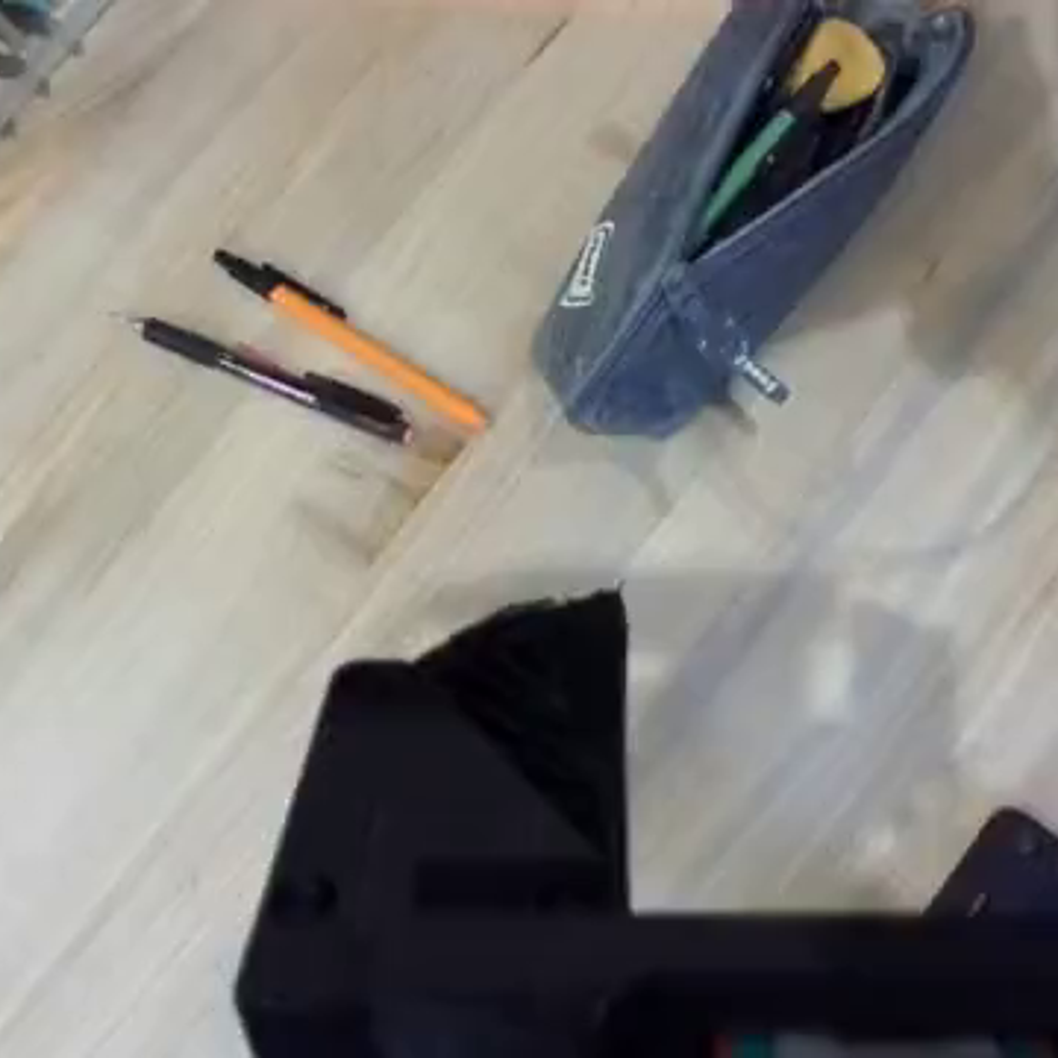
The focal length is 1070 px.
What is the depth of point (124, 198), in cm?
49.4
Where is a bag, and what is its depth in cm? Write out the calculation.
Pixel: (674, 307)
Opposite edges: (640, 150), (835, 254)
Size in the image = √((835 - 640)² + (254 - 150)²) = 221 px
Real size ≈ 9.1 cm
Depth = focal length · real size / size in the image = 1070 · 9.1 / 221 = 44.1 cm
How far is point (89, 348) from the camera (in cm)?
48.6
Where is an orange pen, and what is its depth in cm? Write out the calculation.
Pixel: (295, 298)
Opposite edges: (216, 249), (487, 421)
Size in the image = √((487 - 216)² + (421 - 249)²) = 321 px
Real size ≈ 14.6 cm
Depth = focal length · real size / size in the image = 1070 · 14.6 / 321 = 48.7 cm
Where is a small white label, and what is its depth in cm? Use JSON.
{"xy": [583, 283], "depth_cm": 44.6}
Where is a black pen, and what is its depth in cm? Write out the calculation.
Pixel: (333, 398)
Opposite edges: (128, 317), (409, 429)
Size in the image = √((409 - 128)² + (429 - 317)²) = 302 px
Real size ≈ 14.0 cm
Depth = focal length · real size / size in the image = 1070 · 14.0 / 302 = 49.6 cm
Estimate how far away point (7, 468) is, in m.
0.480
